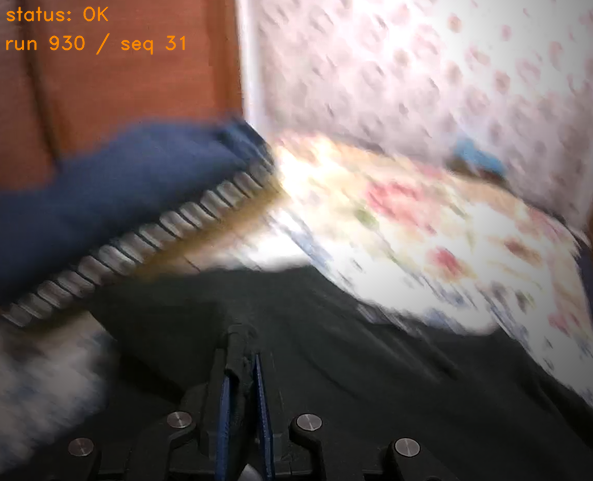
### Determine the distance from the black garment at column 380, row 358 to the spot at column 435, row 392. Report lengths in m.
0.052

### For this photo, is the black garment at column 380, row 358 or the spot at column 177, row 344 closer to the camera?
spot at column 177, row 344

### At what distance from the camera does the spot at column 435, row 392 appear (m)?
0.200

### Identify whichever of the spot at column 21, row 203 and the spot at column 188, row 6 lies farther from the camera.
spot at column 188, row 6

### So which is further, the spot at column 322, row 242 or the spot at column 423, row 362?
spot at column 322, row 242

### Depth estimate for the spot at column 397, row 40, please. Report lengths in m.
1.538

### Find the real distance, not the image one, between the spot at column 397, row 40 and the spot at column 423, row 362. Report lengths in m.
1.895

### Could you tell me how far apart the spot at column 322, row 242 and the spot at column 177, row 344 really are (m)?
0.205

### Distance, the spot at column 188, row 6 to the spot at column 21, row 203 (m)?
0.976

